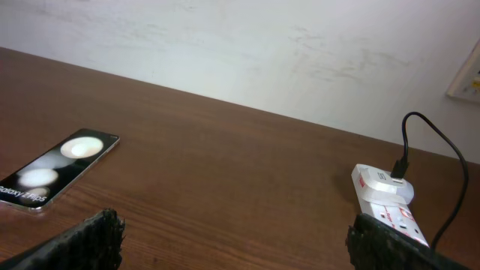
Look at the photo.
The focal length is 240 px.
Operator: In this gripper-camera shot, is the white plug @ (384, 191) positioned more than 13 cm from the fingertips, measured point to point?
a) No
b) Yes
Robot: b)
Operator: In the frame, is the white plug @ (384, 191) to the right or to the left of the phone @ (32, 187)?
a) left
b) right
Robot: b)
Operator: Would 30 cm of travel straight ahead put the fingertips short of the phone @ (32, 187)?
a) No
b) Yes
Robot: a)
